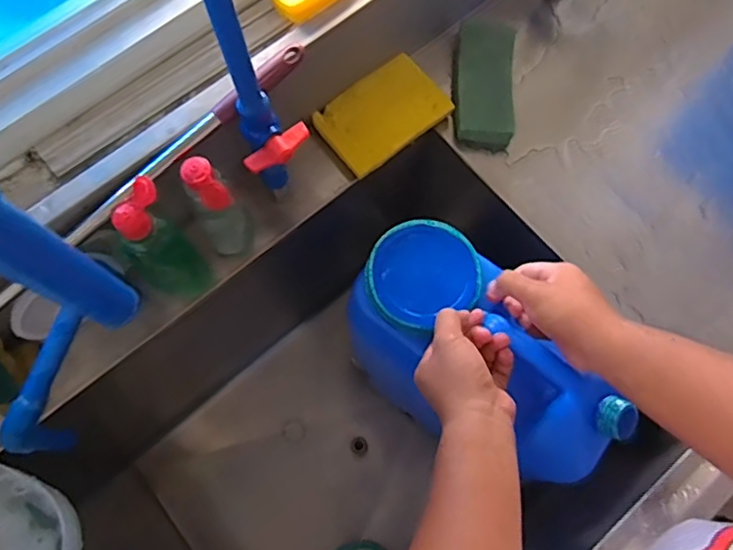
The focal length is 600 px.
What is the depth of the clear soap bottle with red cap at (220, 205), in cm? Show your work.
Endpoints: (191, 156), (242, 252)
Physical size ≈ 11.2 cm
Size in pixels = √((242 − 191)² + (252 − 156)²) = 109 px
Depth = focal length × physical size / size in pixels = 600 × 11.2 / 109 = 61.7 cm
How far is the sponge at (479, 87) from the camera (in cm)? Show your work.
Endpoints: (484, 21), (483, 150)
Physical size ≈ 15.7 cm
Size in pixels = √((484 − 483)² + (150 − 21)²) = 129 px
Depth = focal length × physical size / size in pixels = 600 × 15.7 / 129 = 73.0 cm
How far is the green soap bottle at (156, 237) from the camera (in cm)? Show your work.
Endpoints: (133, 184), (205, 291)
Physical size ≈ 13.0 cm
Size in pixels = √((205 − 133)² + (291 − 184)²) = 129 px
Depth = focal length × physical size / size in pixels = 600 × 13.0 / 129 = 60.5 cm
